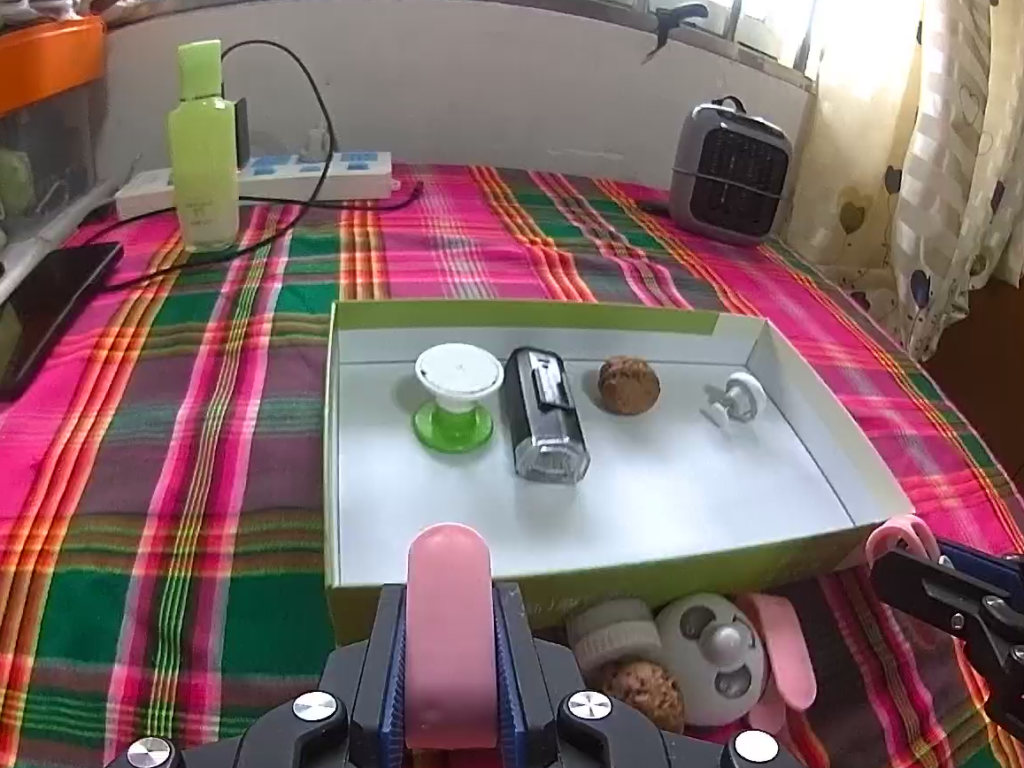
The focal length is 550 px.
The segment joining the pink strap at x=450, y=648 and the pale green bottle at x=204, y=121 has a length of fourteen inches.
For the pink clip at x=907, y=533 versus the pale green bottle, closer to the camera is the pink clip.
